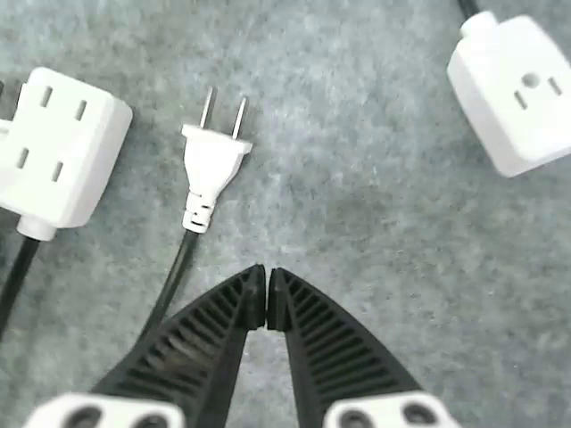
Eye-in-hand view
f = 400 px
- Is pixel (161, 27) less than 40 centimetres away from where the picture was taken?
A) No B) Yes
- B
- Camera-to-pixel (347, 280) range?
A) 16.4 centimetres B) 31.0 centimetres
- A
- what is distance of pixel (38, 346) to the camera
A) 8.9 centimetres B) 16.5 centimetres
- B
